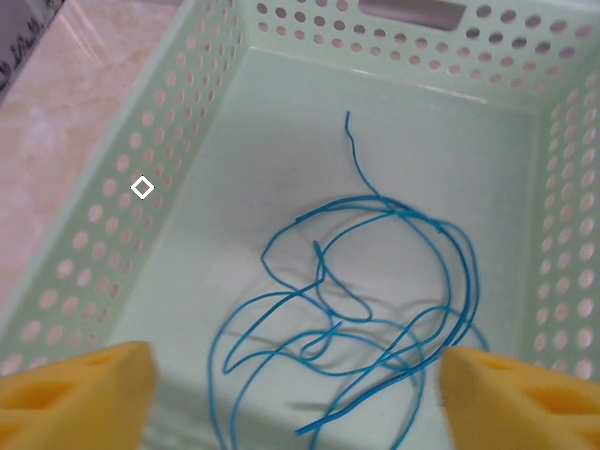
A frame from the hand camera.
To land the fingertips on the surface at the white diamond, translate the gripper 8.6 cm to the left, 0.2 cm up and 12.3 cm forward.
